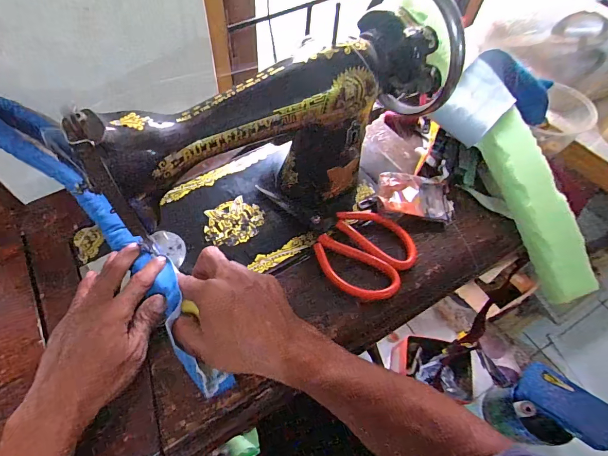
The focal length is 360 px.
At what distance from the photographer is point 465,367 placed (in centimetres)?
95.1

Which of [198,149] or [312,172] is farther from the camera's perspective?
[312,172]

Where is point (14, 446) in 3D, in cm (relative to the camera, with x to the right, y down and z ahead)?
(-22.2, 16.8, 25.2)

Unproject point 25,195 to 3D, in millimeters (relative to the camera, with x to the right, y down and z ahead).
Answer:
(-409, -48, 485)

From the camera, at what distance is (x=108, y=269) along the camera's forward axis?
357 mm

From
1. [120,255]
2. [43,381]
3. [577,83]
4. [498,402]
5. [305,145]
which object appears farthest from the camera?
[498,402]

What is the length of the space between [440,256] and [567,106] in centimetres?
31.8

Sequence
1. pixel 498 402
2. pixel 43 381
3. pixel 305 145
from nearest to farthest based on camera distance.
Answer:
pixel 43 381, pixel 305 145, pixel 498 402

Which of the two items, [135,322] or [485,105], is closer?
[135,322]

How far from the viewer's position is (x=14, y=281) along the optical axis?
1.235 feet

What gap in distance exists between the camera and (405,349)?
96.7 cm

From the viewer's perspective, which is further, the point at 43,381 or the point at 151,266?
the point at 151,266

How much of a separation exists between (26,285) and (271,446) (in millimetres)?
400

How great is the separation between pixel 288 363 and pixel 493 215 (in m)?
0.329

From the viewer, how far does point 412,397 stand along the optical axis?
32.7 cm

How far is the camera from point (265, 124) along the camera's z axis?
1.019 ft

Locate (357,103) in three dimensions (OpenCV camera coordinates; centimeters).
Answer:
(4.9, -11.8, 34.1)

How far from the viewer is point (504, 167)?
17.06 inches

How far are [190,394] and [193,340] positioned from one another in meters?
0.063

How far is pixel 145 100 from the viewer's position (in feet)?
1.562

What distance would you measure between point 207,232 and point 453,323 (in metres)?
0.952

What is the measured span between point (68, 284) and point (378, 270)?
1.140 feet

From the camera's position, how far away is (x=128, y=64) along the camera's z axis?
43.5 centimetres
